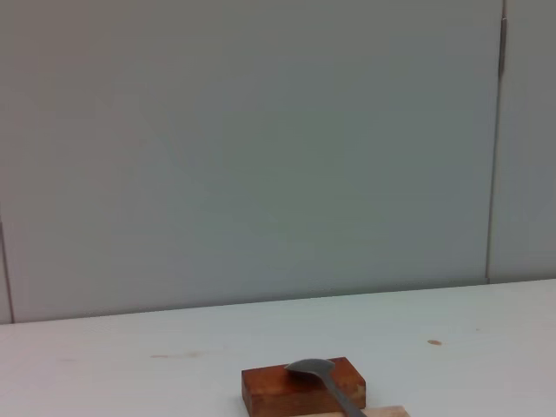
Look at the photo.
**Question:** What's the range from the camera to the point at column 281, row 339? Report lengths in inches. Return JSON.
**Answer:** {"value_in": 14.7}

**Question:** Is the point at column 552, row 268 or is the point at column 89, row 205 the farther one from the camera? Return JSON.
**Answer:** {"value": "point at column 552, row 268"}

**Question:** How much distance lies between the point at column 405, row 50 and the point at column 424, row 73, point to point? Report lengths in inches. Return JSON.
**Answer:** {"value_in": 1.0}

